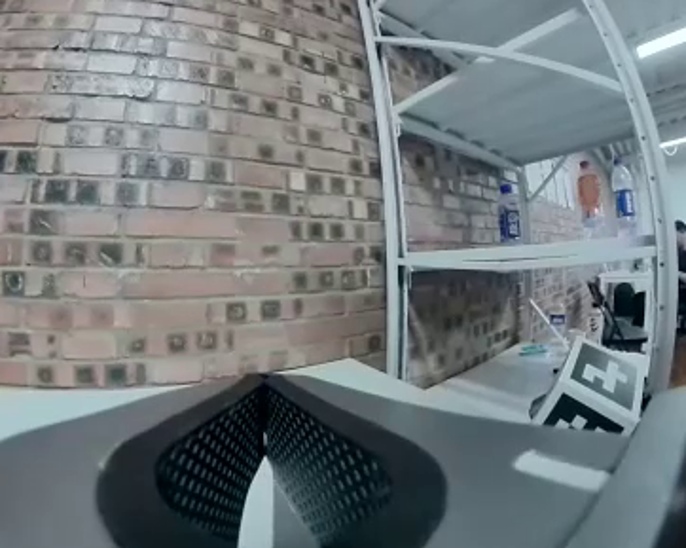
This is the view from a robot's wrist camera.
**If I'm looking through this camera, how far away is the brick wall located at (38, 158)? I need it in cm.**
That's 31.6 cm.

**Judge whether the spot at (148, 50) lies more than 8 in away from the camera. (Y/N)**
Y

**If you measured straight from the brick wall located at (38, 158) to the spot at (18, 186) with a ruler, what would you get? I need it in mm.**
roughly 71 mm

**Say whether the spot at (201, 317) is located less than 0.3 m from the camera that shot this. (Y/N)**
N

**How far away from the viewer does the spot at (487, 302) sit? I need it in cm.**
124.2 cm from the camera.

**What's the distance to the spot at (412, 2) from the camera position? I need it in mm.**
Maybe 788 mm.

